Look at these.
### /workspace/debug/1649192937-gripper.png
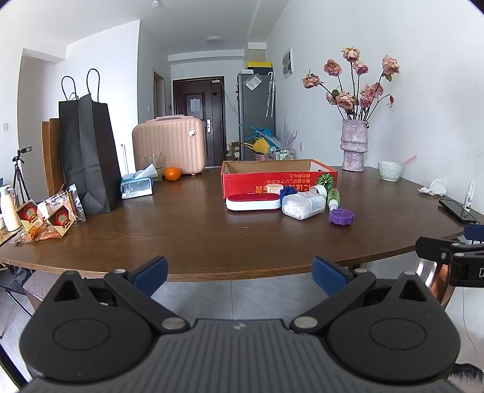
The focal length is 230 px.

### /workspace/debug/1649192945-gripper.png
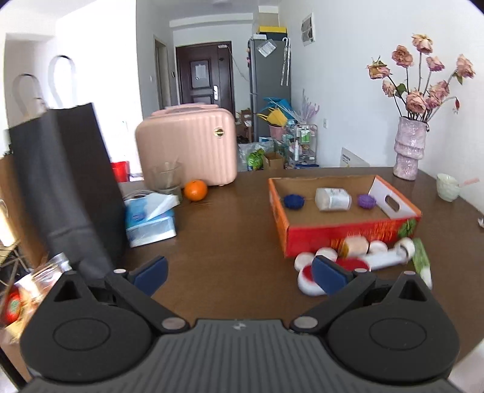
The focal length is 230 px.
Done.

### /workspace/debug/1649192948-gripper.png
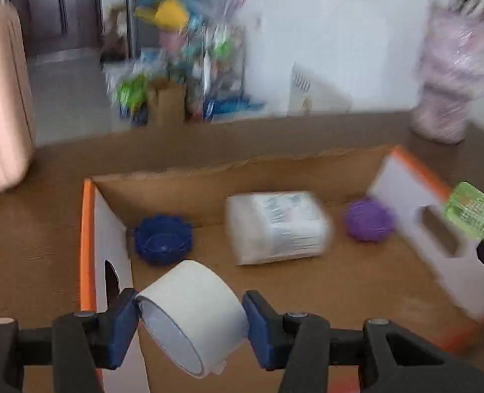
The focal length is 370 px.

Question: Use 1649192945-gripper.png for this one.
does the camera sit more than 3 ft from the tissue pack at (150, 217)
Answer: no

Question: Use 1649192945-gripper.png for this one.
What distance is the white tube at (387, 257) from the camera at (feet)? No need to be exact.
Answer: Somewhere near 1 ft.

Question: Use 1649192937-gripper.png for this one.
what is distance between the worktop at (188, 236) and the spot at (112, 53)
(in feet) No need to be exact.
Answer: My estimate is 11 ft.

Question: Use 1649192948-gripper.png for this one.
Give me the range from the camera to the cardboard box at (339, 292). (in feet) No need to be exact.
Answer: 1 ft, roughly.

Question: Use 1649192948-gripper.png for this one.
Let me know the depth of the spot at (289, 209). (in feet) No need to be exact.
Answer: Close to 1 ft.

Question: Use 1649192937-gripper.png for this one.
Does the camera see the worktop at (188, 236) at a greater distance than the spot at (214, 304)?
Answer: no

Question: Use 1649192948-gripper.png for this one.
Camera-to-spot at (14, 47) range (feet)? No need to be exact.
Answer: Looks like 1 ft.

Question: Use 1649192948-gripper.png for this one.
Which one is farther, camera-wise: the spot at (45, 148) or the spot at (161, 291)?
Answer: Farther: the spot at (45, 148)

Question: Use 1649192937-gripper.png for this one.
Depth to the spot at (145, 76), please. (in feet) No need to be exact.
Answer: The camera is 9 ft from the spot at (145, 76).

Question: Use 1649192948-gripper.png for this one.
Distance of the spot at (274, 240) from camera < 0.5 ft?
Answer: no

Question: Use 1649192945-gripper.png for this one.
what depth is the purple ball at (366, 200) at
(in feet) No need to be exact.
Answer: The camera is 2 ft from the purple ball at (366, 200).

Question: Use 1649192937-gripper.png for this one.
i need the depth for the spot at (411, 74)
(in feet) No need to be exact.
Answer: Looks like 2 ft.

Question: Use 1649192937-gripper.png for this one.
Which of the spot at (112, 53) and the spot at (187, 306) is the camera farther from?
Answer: The spot at (112, 53), it's more distant.

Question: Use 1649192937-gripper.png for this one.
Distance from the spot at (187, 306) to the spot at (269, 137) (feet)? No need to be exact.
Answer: Looks like 8 ft.

